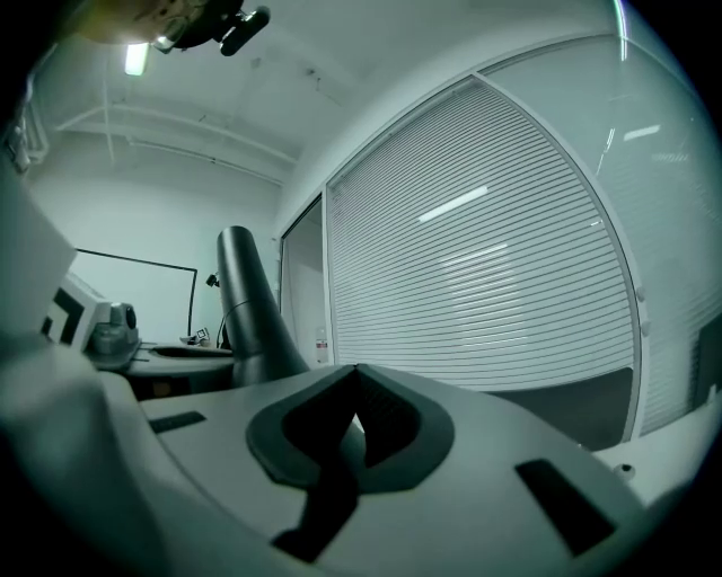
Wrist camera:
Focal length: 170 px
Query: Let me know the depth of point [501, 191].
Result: 42.1 cm
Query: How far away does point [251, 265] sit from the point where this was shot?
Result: 13.8 cm
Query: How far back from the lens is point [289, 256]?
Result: 201.5 cm
